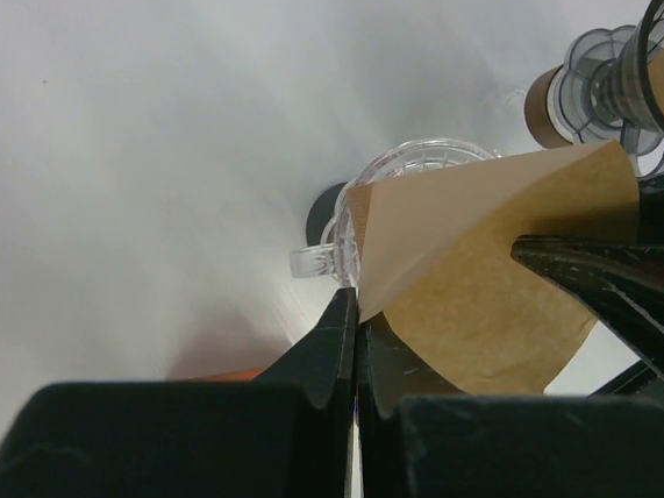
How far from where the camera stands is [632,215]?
0.464ft

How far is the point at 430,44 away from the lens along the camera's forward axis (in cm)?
42.4

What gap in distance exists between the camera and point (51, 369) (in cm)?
38.8

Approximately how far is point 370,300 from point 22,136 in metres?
0.375

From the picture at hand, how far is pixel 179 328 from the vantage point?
402mm

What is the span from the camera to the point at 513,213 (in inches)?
6.23

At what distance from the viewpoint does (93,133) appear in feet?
1.255

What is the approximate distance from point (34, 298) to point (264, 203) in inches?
8.05

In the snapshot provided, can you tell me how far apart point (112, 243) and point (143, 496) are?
40.0 cm

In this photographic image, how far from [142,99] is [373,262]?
33.2 cm

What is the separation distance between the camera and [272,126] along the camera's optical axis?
0.405m

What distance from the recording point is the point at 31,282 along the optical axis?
1.252ft

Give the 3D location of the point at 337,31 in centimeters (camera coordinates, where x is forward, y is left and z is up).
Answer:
(41.0, -0.5, 19.7)

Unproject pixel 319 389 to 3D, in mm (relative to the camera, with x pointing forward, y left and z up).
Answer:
(72, 2, -22)

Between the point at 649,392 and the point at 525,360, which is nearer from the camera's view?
the point at 525,360

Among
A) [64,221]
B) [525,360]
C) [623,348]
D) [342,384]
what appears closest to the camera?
[342,384]

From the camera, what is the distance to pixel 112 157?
0.386 metres

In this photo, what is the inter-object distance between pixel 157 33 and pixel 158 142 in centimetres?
9.2

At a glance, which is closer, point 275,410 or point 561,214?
point 275,410

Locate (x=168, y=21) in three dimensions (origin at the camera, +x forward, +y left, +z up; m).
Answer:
(0.387, 0.139, 0.193)

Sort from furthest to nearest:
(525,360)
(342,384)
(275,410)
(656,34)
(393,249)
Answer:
(656,34) > (525,360) > (393,249) > (342,384) > (275,410)

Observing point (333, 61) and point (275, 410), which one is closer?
point (275, 410)

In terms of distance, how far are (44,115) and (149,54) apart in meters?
0.098
